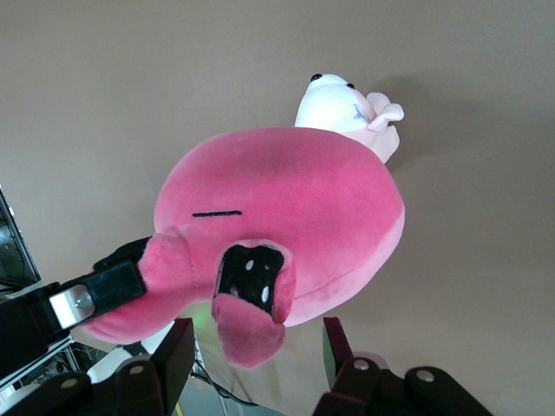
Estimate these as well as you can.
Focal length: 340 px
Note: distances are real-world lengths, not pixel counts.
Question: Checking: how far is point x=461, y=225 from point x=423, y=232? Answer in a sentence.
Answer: The distance separating point x=461, y=225 and point x=423, y=232 is roughly 56 mm.

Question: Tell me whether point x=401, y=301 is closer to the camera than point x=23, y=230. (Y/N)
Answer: Y

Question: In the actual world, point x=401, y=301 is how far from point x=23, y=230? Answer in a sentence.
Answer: Taking depth into account, point x=401, y=301 and point x=23, y=230 are 1280 mm apart.

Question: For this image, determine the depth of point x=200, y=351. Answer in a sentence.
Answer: Point x=200, y=351 appears at a camera distance of 945 mm.

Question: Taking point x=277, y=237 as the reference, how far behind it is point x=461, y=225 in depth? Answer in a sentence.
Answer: Along the optical axis, point x=461, y=225 is offset behind point x=277, y=237 by 332 mm.

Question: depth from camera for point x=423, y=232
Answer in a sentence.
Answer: The distance from the camera to point x=423, y=232 is 539 mm.

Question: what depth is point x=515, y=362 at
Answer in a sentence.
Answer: Judging by eye, point x=515, y=362 is 545 mm from the camera.

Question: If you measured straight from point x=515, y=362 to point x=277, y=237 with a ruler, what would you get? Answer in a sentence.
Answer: Measured in 3D, the distance from point x=515, y=362 to point x=277, y=237 is 585 mm.

